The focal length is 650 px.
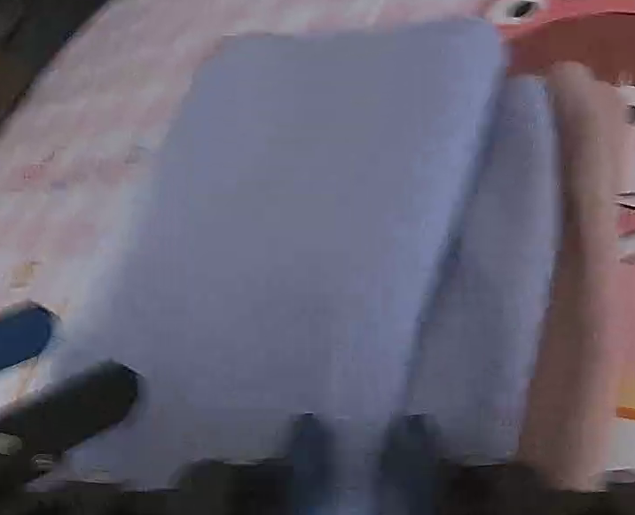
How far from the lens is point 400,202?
187 millimetres

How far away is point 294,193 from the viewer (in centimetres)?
20.5

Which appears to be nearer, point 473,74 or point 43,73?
point 473,74

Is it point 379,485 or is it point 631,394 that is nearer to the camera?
point 379,485

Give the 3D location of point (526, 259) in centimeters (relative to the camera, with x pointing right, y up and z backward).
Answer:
(5.4, 0.0, -16.6)

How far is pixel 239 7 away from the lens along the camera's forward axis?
465 millimetres

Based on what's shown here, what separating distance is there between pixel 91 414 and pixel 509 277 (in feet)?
0.38

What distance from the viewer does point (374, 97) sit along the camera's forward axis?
0.22 m

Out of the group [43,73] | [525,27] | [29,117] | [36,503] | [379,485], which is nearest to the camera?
[36,503]

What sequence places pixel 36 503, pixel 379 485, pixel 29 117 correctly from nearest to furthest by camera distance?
1. pixel 36 503
2. pixel 379 485
3. pixel 29 117

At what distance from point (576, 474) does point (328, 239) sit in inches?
3.70

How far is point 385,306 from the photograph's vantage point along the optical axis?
0.17m

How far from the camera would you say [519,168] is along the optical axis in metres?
0.18

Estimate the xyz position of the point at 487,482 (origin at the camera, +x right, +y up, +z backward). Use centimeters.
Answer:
(2.5, -3.3, -9.2)

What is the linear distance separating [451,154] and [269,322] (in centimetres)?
7.2

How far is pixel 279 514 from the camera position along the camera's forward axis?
92 mm

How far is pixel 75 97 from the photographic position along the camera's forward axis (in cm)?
53.0

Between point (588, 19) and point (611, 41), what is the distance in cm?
2.3

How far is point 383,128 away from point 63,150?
0.34 meters

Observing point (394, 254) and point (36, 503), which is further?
point (394, 254)

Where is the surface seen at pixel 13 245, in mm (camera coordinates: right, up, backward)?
(-209, 9, -423)

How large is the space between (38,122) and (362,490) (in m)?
0.52

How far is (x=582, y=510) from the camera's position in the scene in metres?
0.08
